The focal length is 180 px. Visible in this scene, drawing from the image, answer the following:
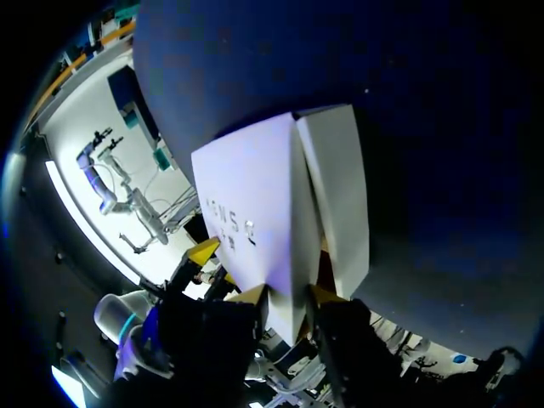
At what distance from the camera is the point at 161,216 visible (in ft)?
5.42

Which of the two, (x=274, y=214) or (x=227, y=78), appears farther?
(x=227, y=78)

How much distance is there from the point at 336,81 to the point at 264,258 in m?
0.11

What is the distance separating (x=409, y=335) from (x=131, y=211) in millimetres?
2554

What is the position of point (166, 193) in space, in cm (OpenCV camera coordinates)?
(-200.2, -42.1, 251.7)

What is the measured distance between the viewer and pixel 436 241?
3.15 inches

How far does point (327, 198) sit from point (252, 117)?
0.331 ft

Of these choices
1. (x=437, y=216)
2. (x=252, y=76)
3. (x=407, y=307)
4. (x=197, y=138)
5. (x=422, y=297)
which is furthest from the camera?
(x=197, y=138)

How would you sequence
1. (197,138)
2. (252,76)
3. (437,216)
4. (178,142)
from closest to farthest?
(437,216) → (252,76) → (197,138) → (178,142)

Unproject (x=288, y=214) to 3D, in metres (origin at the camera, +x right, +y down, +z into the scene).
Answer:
(0.002, -0.002, 0.077)

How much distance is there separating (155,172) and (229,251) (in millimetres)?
3035

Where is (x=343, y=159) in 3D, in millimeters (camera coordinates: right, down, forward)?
(28, -27, 77)

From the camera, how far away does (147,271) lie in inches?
95.46

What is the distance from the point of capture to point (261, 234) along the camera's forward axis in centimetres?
10.1

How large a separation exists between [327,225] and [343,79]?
74 mm

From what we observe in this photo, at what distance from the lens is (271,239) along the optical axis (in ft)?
0.31

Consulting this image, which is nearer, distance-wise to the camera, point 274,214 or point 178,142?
point 274,214

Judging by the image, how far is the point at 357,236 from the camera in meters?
0.11

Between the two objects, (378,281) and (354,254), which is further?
(378,281)

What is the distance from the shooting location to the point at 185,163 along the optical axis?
456 mm

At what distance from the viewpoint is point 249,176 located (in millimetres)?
95

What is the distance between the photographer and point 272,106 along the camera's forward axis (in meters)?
0.11
